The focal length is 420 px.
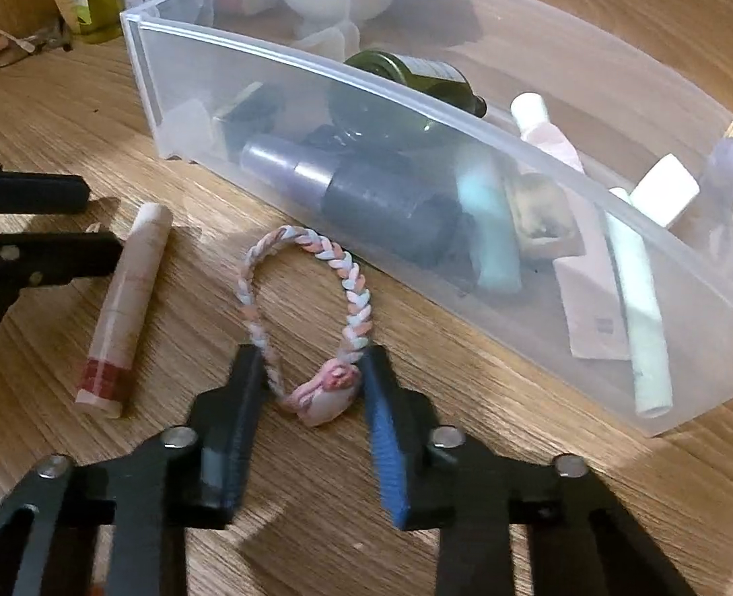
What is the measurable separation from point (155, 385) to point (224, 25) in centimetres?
16.0

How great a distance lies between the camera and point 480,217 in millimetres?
106

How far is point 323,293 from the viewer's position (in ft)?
0.485

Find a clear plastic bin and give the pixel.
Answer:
[153,79]

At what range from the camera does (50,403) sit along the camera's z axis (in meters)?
0.110

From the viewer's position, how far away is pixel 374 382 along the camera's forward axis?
108 mm

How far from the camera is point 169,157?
179 millimetres

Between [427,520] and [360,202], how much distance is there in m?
0.096

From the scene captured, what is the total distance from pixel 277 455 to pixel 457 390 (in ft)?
0.199

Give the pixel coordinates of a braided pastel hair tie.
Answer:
[348,294]

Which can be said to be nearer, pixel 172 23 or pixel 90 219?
pixel 172 23

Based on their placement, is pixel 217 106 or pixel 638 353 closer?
pixel 638 353

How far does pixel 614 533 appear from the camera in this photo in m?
0.058

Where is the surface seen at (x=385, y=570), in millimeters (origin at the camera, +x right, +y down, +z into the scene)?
(8, 78, 101)

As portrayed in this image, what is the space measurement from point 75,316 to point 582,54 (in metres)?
0.270

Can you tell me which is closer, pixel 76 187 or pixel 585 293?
pixel 585 293

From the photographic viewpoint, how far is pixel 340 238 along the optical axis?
155 millimetres

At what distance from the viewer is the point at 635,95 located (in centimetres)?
17.2

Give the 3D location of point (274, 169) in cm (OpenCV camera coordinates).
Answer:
(-3.3, -4.7, 14.4)
